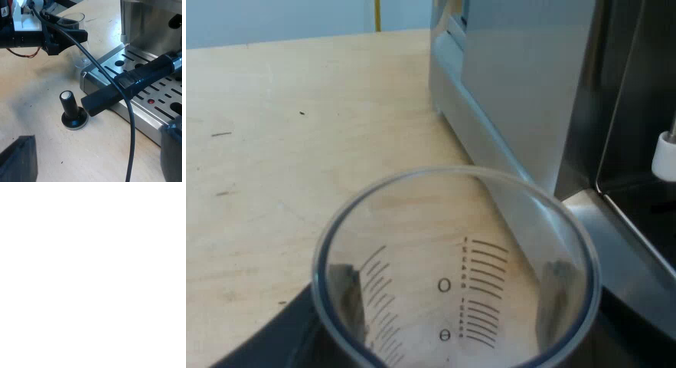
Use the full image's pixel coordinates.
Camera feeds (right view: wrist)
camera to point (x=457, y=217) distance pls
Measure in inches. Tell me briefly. The distance between the lens and point (x=457, y=217) is 4.3 in.
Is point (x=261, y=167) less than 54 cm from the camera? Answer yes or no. Yes.
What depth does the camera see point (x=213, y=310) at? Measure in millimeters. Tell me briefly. The camera is separated from point (x=213, y=310) by 211 mm.
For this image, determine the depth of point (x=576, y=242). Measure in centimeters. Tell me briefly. Point (x=576, y=242) sits 9.3 cm from the camera.
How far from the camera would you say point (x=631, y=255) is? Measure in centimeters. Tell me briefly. Point (x=631, y=255) lies at roughly 17.1 cm from the camera.
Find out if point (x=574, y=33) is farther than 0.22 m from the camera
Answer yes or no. No.
